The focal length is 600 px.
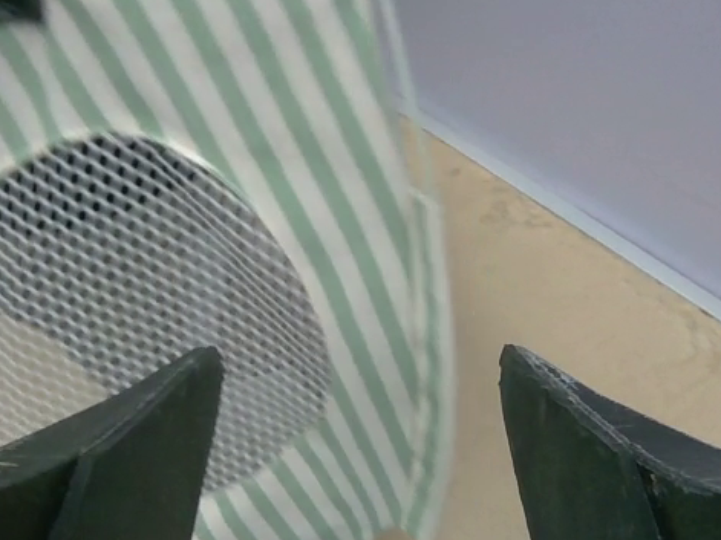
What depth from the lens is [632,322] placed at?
595 millimetres

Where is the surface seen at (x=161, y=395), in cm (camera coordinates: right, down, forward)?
(-3.6, 2.3, 10.8)

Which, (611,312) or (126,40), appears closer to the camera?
(126,40)

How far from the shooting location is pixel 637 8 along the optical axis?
19.01 inches

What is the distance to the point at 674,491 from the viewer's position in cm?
6.6

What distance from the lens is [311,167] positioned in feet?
0.762

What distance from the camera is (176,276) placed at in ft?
0.819

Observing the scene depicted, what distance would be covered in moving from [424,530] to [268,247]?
0.168 meters

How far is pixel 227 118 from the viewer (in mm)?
225

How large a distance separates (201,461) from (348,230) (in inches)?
5.04

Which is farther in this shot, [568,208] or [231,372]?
[568,208]

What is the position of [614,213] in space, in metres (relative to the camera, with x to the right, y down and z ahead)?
(0.272, -0.061, 0.644)

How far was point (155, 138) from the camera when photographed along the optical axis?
8.94 inches

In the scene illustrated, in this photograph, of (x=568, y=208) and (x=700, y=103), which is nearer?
(x=700, y=103)

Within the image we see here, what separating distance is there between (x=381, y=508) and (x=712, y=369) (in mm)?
414

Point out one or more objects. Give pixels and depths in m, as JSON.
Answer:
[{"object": "striped wall", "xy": [230, 95], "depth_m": 0.222}]

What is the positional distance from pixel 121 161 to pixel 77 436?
0.535 feet

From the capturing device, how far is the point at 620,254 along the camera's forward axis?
63.3 centimetres
